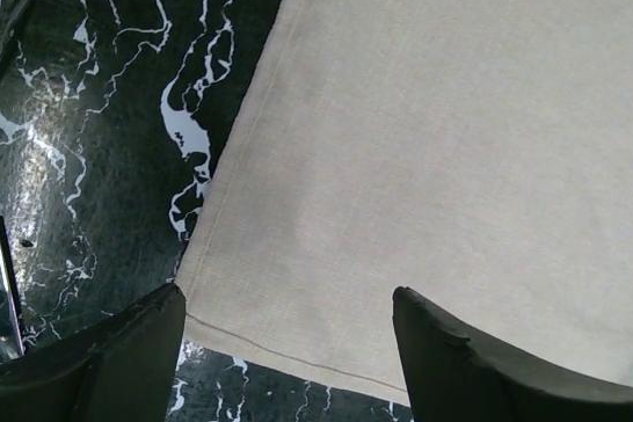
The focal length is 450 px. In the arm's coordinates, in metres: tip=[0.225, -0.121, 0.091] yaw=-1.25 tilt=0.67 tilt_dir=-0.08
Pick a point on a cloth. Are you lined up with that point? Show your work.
Cloth: at (449, 135)
Going straight down, the gripper lands at: (245, 239)
Error right in the picture ≈ 0.111 m
Error up in the picture ≈ 0.052 m
Picture right, in the arm's axes = (cos(yaw), sin(yaw)) = (cos(-1.25), sin(-1.25)) = (0.315, -0.949)
Picture up, in the arm's axes = (-sin(yaw), cos(yaw)) = (0.949, 0.315)
Move = error right · picture right + error up · picture up = 0.111 · (0.315, -0.949) + 0.052 · (0.949, 0.315) = (0.084, -0.089) m
Target = tip + move = (0.225, -0.121) + (0.084, -0.089) = (0.309, -0.210) m
Length of the move = √(0.084² + (-0.089)²) = 0.122 m
Lined up (within 0.02 m)? 0.122 ≥ 0.02, so no
